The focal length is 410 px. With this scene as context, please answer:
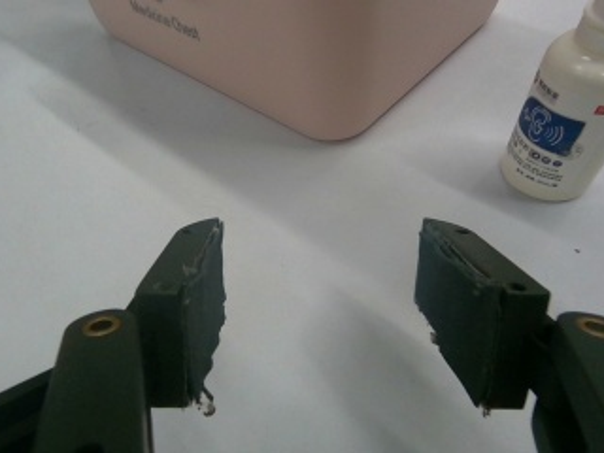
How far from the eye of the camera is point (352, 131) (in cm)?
17.4

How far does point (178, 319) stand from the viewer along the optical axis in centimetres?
6.8

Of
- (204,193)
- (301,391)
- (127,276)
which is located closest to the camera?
(301,391)

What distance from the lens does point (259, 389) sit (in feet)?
0.403

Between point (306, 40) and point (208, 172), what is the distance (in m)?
0.070

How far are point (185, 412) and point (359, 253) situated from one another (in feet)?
0.251

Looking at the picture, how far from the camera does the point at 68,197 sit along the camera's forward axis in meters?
0.179

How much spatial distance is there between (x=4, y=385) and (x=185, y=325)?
10.4 centimetres

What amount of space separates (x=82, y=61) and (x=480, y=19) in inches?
9.12

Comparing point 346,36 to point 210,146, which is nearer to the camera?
point 346,36

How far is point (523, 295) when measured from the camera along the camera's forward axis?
0.068 m

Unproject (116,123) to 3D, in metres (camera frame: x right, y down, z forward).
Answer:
(-0.096, -0.053, 0.207)

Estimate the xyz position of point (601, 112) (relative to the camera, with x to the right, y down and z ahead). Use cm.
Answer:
(8.6, -3.3, 12.1)

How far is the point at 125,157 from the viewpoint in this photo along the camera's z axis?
0.626 ft

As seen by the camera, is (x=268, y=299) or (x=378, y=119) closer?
(x=268, y=299)

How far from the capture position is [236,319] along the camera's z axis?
137mm

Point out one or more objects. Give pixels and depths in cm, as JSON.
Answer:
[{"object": "box", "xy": [302, 57], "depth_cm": 14.7}, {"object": "bottle", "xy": [578, 114], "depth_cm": 12.3}]

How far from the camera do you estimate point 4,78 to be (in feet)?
0.809
